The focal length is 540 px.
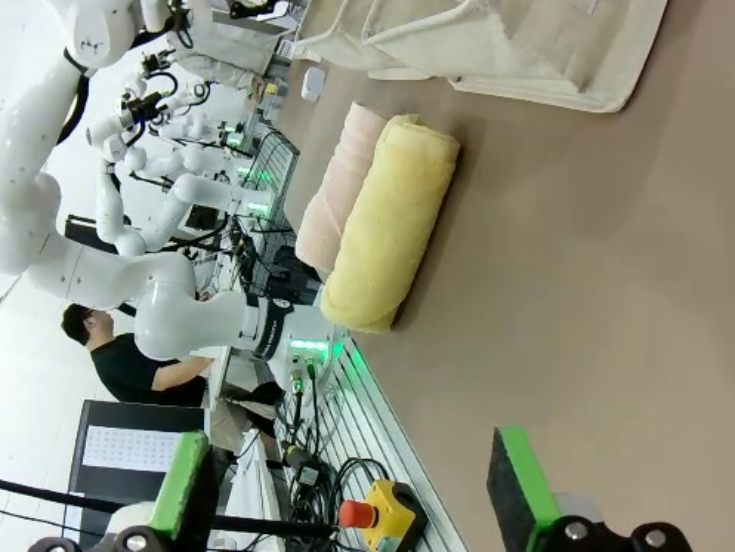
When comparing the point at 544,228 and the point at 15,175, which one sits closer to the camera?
the point at 544,228

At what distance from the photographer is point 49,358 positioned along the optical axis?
11.818 ft

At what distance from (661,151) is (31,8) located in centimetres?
518.6

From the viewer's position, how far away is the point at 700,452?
220 mm

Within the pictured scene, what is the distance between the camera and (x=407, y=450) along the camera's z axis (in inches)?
29.20

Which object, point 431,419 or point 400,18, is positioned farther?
point 400,18

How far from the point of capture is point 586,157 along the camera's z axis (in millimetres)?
354

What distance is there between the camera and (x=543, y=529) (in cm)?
10.2

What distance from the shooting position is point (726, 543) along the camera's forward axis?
0.19m

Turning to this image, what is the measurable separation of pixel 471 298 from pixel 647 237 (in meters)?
0.18

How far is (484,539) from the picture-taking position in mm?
343

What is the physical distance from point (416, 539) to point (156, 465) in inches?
33.15

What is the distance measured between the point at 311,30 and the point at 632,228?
2.161 feet

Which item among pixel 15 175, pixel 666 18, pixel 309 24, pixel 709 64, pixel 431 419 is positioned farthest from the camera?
pixel 309 24

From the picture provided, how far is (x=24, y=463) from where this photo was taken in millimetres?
2638

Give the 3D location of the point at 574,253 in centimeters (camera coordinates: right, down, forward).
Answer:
(14.1, -1.6, 34.5)

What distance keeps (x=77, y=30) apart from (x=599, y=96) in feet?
2.06

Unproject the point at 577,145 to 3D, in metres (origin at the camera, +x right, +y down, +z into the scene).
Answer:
(0.154, -0.097, 0.365)

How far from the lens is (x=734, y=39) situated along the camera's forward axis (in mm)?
244

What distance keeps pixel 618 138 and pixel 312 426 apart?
90.2 cm

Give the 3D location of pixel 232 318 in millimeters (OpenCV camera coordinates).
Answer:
(-265, 83, 1025)

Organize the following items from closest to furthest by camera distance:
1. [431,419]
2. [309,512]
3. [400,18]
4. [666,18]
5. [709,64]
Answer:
[709,64]
[666,18]
[431,419]
[400,18]
[309,512]

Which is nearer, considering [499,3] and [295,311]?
[499,3]
